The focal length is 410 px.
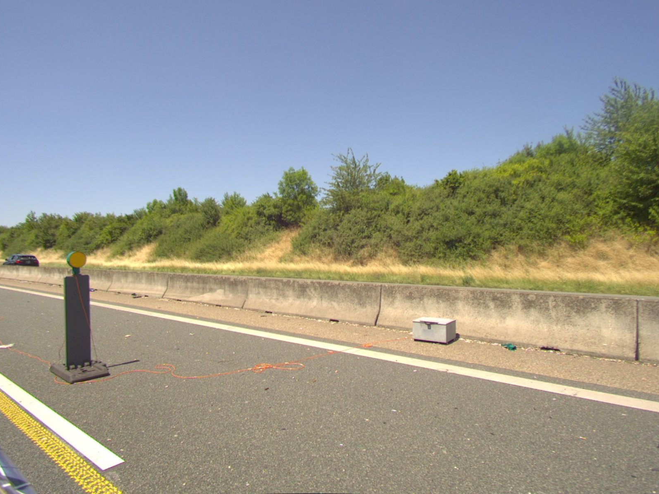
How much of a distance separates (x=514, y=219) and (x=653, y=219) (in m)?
7.42

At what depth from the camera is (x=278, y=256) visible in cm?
4052

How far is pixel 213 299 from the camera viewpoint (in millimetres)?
11307

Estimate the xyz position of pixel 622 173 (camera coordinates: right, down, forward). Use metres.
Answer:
(17.60, -4.30, 25.37)

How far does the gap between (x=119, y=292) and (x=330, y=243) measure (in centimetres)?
2195

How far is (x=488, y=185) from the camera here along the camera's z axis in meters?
30.7

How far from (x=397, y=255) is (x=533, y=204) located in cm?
996

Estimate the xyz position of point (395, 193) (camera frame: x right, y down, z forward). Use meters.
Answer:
(6.27, -4.99, 39.46)

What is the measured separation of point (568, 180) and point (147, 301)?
2717cm

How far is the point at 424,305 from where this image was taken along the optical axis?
24.6ft

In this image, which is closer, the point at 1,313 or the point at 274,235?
the point at 1,313

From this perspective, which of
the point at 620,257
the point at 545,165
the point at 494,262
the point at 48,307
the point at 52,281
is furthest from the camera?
the point at 545,165

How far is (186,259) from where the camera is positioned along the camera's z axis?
162 ft

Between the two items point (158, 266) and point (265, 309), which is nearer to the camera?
point (265, 309)

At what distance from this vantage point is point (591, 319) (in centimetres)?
589

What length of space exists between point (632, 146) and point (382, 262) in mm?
17406

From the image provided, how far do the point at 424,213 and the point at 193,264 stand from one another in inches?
1043

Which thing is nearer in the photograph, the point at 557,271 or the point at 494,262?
the point at 557,271

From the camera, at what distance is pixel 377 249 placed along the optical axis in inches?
1318

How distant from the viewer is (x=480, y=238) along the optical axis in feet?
92.6

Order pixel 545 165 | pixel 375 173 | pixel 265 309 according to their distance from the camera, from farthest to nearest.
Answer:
pixel 375 173, pixel 545 165, pixel 265 309

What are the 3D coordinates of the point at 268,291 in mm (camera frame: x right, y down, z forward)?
(-1503, 1061, 10026)

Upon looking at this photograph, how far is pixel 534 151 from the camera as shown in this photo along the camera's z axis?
40212 mm
